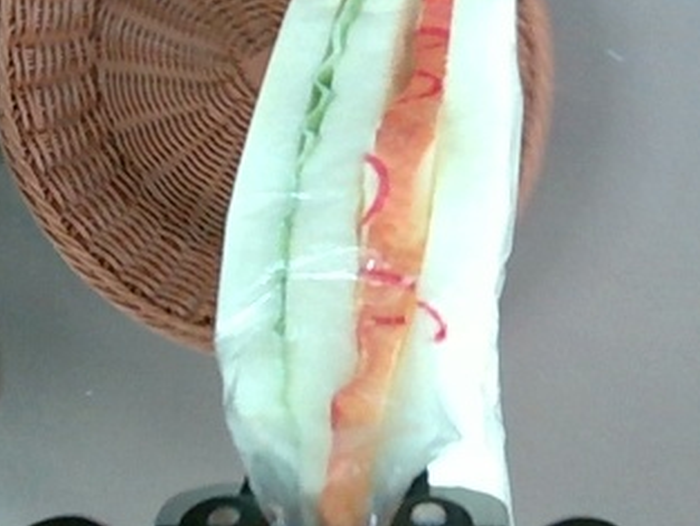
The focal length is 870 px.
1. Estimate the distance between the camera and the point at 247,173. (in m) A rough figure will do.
Roughly 0.16 metres.
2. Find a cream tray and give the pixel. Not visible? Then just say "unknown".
unknown
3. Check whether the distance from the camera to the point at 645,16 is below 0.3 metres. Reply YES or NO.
NO.
